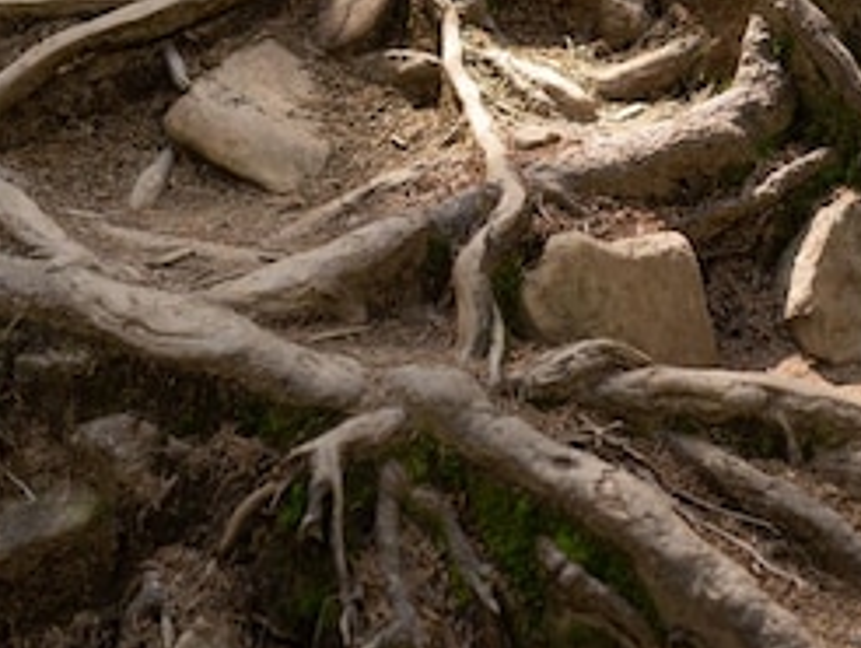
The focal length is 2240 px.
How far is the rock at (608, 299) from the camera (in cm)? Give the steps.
Endpoints: (521, 299), (707, 299)
True size ≈ 34.2 cm
Size in pixels = 707 - 521 = 186 px
Depth = focal length × true size / size in pixels = 2240 × 34.2 / 186 = 411.9 cm
